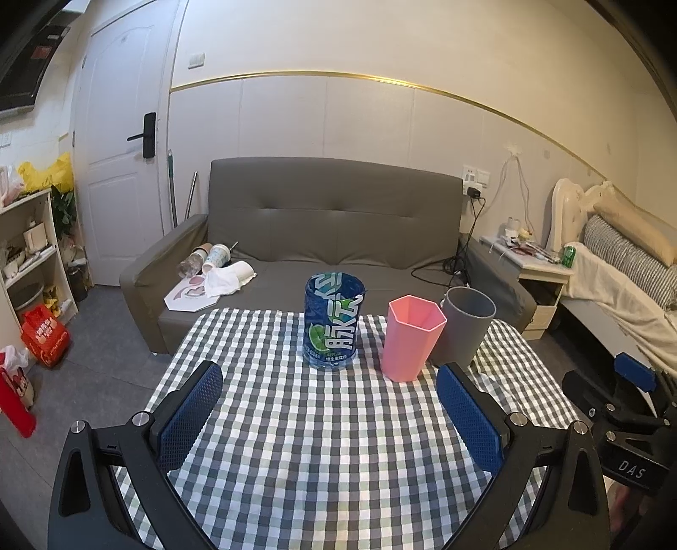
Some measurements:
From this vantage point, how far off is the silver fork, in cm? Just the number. silver fork not found
Locate the grey cup and estimate the distance from the camera (cm). [466, 328], 27.8 centimetres
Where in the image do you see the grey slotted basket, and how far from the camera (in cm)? not found
Along the viewing direction, how far away is the spot at [465, 386], in cm? Just the number. 8.6
distance from camera to the spot at [251, 479], in cm? Just the number. 18.1
Distance of the pink cup from the lens, in cm? Just the number. 26.5
